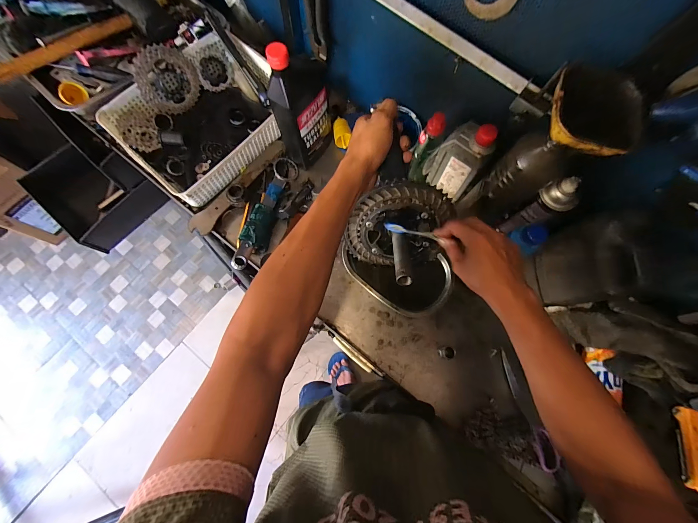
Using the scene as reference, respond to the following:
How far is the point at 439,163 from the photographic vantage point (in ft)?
1.82

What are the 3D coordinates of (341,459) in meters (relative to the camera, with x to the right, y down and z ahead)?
(-0.008, 0.200, 0.296)

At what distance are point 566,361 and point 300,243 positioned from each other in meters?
0.34

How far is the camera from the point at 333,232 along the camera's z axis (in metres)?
0.34

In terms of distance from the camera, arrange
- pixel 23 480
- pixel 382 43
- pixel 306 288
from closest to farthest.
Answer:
pixel 306 288, pixel 382 43, pixel 23 480

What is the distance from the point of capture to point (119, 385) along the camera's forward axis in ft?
4.22

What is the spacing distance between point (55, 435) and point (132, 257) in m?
0.81

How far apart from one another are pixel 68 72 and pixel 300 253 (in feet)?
2.17

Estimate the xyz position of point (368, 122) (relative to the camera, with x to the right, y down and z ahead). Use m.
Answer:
(0.025, -0.176, 0.370)

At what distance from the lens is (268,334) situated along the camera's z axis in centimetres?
27.8

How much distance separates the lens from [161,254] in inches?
57.28

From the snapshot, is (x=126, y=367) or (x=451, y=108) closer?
(x=451, y=108)

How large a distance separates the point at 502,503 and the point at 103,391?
1625 mm

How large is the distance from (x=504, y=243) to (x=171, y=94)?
2.328 ft

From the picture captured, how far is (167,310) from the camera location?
138.7 centimetres

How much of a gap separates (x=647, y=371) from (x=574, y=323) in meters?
0.11

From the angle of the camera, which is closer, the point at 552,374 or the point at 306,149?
the point at 552,374

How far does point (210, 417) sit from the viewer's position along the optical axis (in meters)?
0.22

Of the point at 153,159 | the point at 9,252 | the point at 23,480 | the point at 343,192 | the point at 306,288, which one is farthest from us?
the point at 9,252

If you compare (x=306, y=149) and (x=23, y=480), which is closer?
(x=306, y=149)

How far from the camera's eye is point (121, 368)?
4.316ft

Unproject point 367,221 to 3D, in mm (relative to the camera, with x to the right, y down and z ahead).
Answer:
(31, -66, 489)

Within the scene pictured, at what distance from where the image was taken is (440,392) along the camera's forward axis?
52.8 cm
